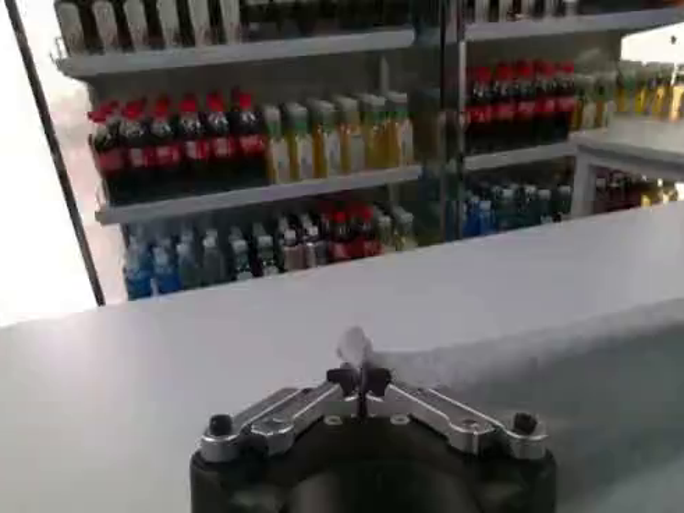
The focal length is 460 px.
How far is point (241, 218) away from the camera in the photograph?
144.0 centimetres

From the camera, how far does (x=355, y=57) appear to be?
153.9 centimetres

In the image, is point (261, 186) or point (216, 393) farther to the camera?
point (261, 186)

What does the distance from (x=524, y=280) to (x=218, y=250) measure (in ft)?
3.161

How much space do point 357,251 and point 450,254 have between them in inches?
31.48

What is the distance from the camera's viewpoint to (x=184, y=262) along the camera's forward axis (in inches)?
47.88

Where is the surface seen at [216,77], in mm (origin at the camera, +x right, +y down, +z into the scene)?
(-390, -554, 1418)

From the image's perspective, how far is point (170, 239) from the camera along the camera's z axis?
1366 millimetres

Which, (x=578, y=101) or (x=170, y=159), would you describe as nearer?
(x=170, y=159)

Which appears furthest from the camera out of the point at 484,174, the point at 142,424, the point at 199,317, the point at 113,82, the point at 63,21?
the point at 484,174

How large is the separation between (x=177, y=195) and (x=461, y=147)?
2.463 feet

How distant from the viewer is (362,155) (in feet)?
4.217

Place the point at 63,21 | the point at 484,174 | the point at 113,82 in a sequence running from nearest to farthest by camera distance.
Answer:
the point at 63,21
the point at 113,82
the point at 484,174

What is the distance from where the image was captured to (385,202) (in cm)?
148.9

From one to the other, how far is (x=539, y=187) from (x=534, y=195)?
0.224 ft

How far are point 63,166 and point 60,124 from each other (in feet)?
0.595

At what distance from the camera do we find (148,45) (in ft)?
3.591

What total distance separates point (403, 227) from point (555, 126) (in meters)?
0.576

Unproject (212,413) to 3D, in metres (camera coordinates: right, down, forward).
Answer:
(-0.091, 0.110, 0.319)

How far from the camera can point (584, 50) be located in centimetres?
174.5

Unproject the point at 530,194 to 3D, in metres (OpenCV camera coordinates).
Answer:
(0.590, -0.194, 1.460)

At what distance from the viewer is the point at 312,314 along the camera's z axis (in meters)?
0.440

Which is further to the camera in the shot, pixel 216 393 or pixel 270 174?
pixel 270 174
